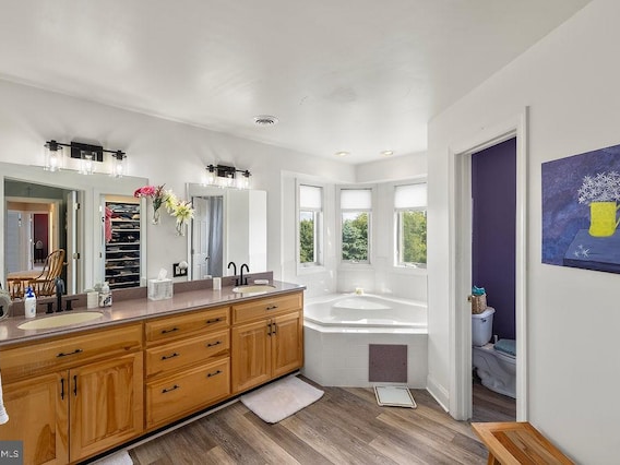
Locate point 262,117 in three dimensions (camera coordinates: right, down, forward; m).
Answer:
(-0.44, -1.05, 2.85)

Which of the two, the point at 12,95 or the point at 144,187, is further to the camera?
the point at 144,187

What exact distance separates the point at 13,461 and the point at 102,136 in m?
2.18

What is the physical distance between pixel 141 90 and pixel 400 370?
10.8ft

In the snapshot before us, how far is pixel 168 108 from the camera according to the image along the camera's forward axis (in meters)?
2.63

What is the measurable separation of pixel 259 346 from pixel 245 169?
1882mm

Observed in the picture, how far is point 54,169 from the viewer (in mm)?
2262

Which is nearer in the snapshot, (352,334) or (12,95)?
(12,95)

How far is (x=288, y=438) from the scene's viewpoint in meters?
2.28

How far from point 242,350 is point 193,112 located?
2.15 meters

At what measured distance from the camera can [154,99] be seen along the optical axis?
2437 mm

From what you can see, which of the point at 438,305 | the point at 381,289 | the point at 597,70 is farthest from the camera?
the point at 381,289

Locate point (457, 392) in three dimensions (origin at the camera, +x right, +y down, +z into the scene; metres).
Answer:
(1.17, 1.27, 2.54)

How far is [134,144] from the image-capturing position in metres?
2.66

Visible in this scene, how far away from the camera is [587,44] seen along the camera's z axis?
1447mm

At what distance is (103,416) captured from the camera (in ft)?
6.36

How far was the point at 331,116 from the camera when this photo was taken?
2837mm

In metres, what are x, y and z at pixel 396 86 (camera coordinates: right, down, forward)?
(0.61, -1.04, 2.26)

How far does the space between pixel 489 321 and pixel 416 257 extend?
1.50m

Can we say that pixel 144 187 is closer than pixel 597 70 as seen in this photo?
No

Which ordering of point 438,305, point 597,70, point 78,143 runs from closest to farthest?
point 597,70, point 78,143, point 438,305

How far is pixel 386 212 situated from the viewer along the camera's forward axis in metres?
4.77

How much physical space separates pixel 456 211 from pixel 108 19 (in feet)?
8.33
